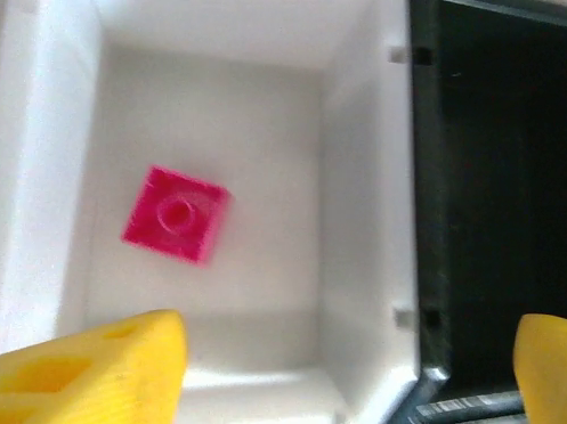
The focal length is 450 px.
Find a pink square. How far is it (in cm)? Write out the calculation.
Pixel: (176, 219)
Edge pixels: (137, 202), (218, 229)
Span in pixels = sqrt((218 - 137)^2 + (229 - 202)^2) = 85 px
Actual span ≈ 3.3 cm
Distance from the camera = focal length * actual span / span in pixels = 450 * 3.3 / 85 = 17.5 cm
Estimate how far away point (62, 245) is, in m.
0.147
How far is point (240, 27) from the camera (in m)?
0.186
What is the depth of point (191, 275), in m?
0.195
